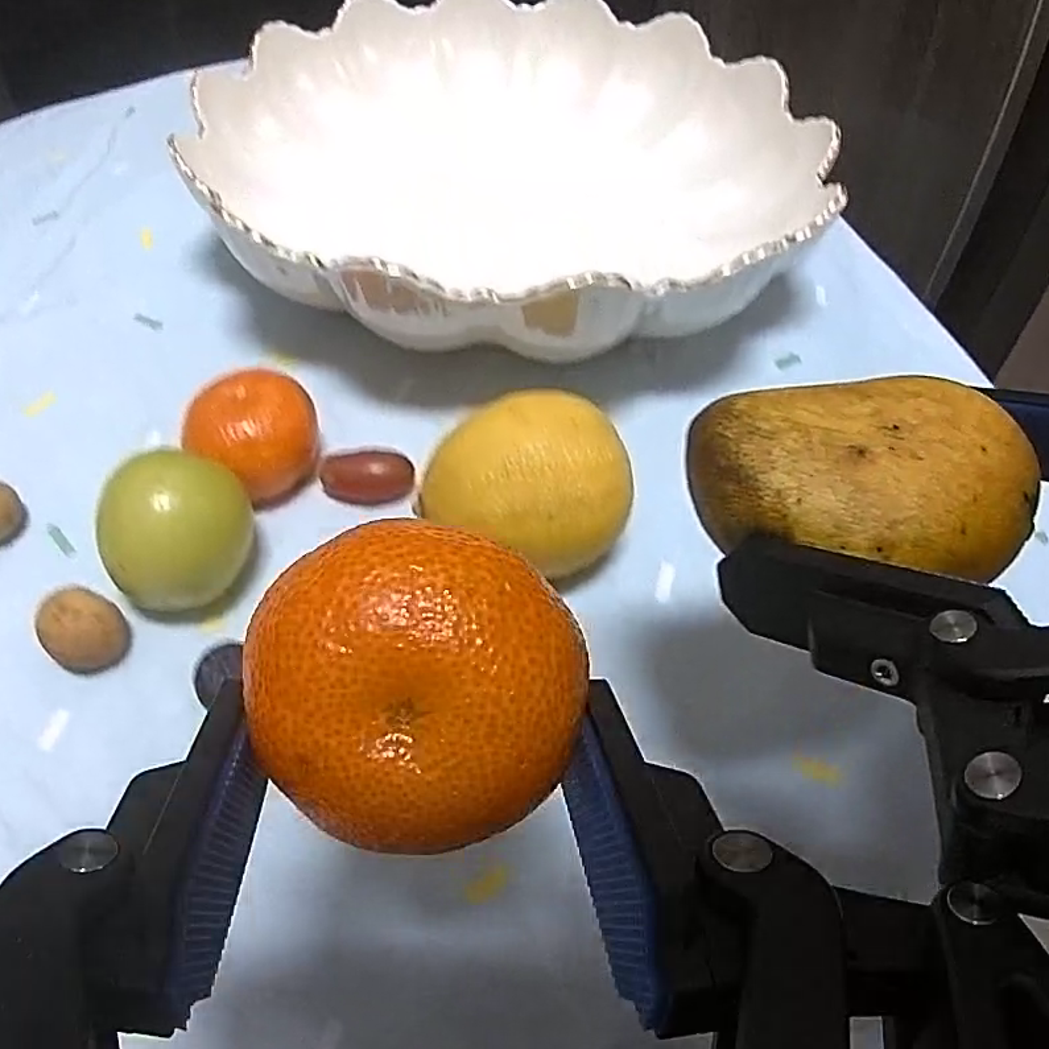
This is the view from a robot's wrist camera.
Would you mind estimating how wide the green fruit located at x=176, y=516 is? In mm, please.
46 millimeters
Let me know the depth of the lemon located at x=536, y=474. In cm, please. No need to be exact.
22 centimeters
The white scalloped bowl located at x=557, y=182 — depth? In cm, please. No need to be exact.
37 centimeters
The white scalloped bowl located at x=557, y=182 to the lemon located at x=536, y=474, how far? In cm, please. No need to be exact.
22 centimeters
